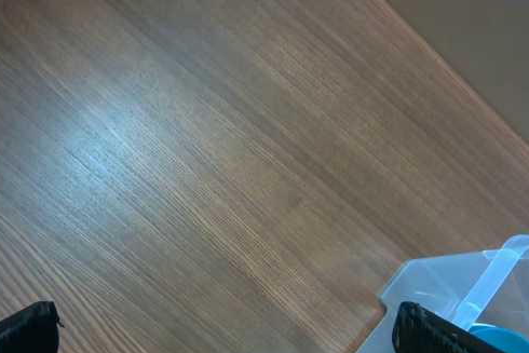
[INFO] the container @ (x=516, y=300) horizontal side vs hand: right
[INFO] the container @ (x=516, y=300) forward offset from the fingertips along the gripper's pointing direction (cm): 18.0
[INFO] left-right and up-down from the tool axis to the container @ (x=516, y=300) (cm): 27.2 right; 16.1 down
